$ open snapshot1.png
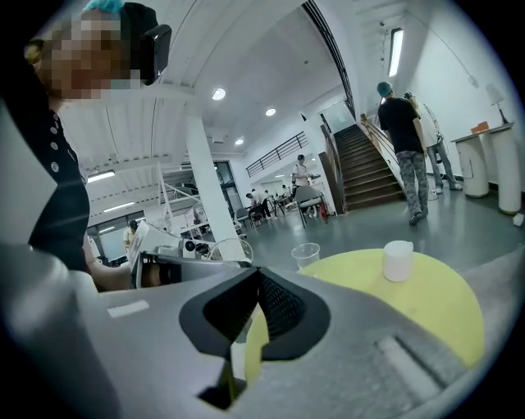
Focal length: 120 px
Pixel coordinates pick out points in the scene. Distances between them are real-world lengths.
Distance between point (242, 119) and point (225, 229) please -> 6.53 metres
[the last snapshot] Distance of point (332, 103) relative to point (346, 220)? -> 6.76 metres
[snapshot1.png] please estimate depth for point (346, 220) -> 1.81 metres
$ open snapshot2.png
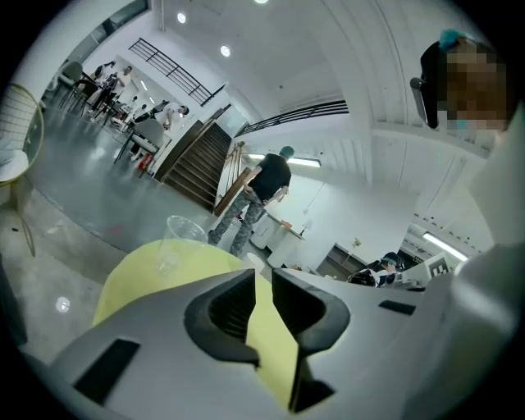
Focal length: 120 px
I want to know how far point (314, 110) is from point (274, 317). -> 3.65 metres
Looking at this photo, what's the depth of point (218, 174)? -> 3.33 metres
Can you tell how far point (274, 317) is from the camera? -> 0.33 metres
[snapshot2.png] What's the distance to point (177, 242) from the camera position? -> 0.20 metres
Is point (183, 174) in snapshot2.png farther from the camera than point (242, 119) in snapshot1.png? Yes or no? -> no
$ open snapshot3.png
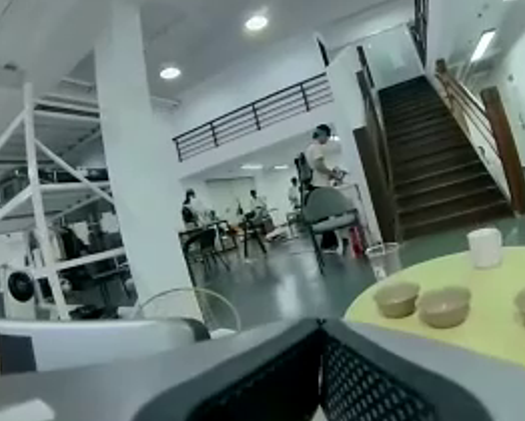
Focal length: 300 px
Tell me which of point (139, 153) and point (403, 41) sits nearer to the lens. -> point (139, 153)
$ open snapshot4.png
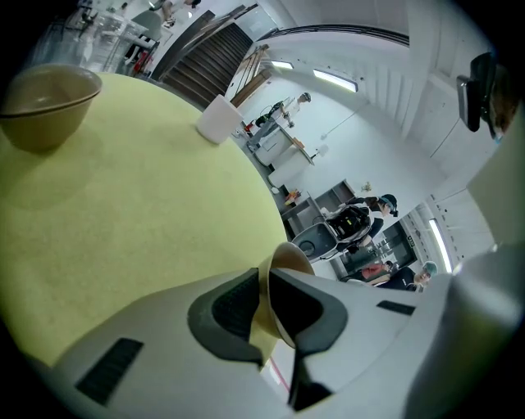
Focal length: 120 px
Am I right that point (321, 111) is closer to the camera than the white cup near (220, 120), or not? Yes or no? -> no
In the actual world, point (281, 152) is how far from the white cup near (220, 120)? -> 2.26 metres
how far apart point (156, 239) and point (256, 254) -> 0.13 metres
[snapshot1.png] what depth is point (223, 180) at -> 7.40 metres
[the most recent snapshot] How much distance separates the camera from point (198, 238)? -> 0.12 metres
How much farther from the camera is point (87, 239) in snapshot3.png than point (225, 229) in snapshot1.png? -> 4.94 metres
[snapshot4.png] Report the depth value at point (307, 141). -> 2.19 metres
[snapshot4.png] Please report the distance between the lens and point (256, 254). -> 0.18 metres
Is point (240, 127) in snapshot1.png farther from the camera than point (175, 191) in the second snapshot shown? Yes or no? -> yes
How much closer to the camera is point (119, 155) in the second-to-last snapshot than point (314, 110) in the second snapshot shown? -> 0.68 metres
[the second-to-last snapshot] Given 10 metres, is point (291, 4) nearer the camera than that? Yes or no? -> yes
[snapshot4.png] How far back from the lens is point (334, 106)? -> 1.91 metres
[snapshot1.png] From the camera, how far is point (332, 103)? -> 4.79 metres
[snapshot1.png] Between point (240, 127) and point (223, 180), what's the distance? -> 3.32 metres
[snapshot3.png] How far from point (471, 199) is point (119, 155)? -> 3.15 metres
